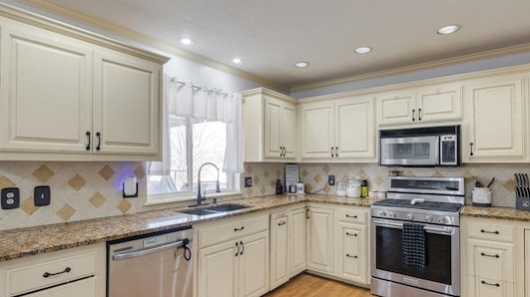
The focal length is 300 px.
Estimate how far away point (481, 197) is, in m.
3.049
